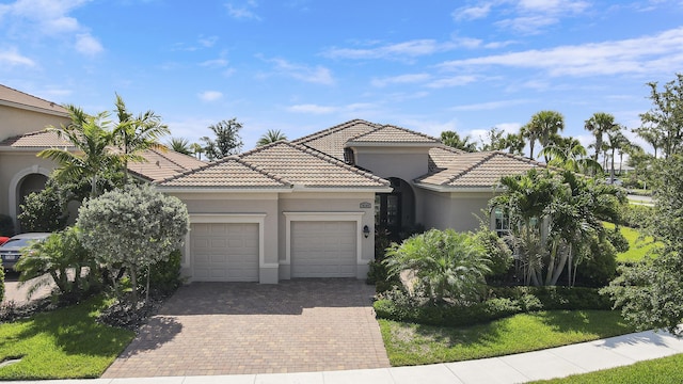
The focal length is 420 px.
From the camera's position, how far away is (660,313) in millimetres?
6609

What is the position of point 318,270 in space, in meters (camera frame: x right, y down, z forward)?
(-0.86, 2.93, 15.75)

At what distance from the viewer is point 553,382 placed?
8125 mm

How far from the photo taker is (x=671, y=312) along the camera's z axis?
6.49m

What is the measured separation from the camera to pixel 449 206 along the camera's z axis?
17.0 m

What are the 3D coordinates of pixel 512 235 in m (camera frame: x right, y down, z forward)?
(5.69, 1.44, 14.02)

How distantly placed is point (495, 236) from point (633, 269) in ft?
22.1

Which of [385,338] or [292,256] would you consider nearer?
[385,338]

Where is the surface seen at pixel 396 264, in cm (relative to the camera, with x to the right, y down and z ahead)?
(167, 219, 1285)

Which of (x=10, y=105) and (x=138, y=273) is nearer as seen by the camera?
(x=138, y=273)

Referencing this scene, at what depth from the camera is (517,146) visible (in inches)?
1871

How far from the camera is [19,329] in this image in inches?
429

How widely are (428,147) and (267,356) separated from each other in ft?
46.1

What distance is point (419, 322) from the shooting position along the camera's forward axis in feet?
36.4

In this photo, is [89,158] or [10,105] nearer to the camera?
[89,158]

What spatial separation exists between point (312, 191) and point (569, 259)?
29.0ft

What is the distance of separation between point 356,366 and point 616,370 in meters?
5.28

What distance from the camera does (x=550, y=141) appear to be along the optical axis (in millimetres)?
40406

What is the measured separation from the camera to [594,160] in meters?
14.5

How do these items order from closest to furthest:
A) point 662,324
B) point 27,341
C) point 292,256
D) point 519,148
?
point 662,324 < point 27,341 < point 292,256 < point 519,148

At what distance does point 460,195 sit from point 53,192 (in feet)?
60.0

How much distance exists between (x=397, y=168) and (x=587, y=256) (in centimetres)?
970

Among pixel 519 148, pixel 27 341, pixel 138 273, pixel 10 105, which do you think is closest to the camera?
pixel 27 341
